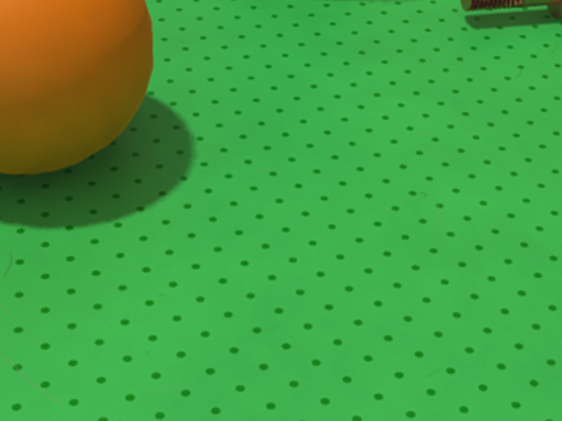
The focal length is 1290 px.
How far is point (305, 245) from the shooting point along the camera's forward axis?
405 mm

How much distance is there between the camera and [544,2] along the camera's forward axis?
516 millimetres

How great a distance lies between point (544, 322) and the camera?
1.249ft

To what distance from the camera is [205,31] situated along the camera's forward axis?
0.505 metres

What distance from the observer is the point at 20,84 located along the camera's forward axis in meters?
0.380

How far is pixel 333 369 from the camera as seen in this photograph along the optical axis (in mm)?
363

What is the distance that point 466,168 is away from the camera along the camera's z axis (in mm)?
440

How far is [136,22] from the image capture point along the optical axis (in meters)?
0.402

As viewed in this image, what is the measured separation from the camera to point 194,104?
465mm
